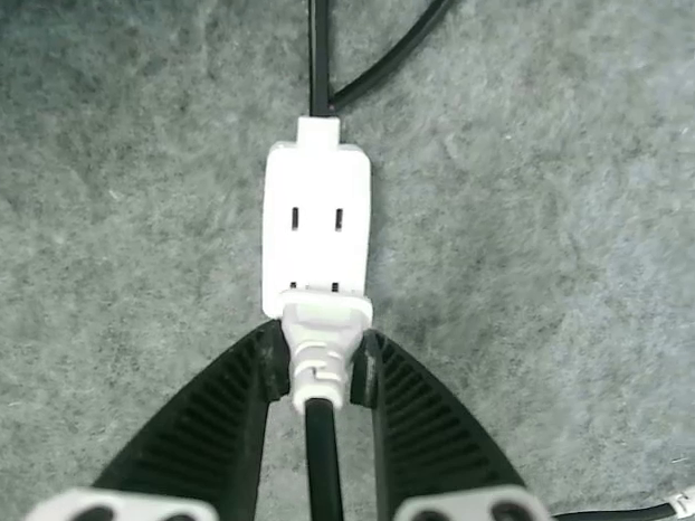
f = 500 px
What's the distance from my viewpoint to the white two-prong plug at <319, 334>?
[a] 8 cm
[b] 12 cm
b
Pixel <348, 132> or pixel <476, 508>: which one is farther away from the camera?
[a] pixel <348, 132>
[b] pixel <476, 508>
a
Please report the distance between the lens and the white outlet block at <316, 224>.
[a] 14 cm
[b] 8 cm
a
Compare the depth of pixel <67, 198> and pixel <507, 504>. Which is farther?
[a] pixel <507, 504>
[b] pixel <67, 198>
b
